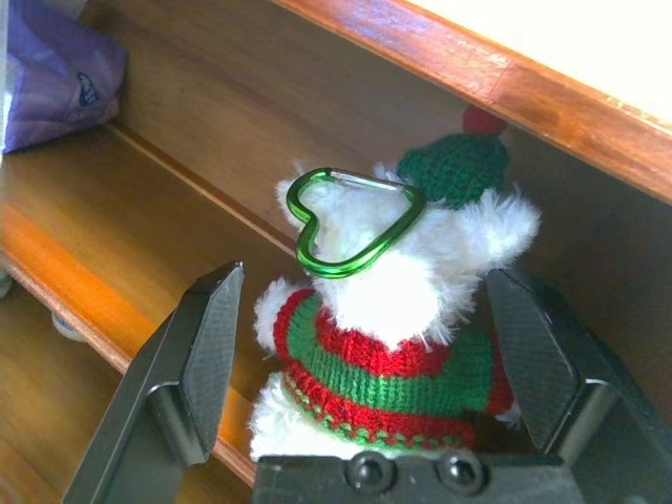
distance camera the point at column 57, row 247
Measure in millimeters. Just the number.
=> 245
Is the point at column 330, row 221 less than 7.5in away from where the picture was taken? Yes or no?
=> yes
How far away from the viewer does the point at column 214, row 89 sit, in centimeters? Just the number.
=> 32.0
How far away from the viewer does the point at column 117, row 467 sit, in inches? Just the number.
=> 2.4
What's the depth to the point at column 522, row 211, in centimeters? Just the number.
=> 12.3
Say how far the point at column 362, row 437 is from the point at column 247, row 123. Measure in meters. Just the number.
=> 0.249
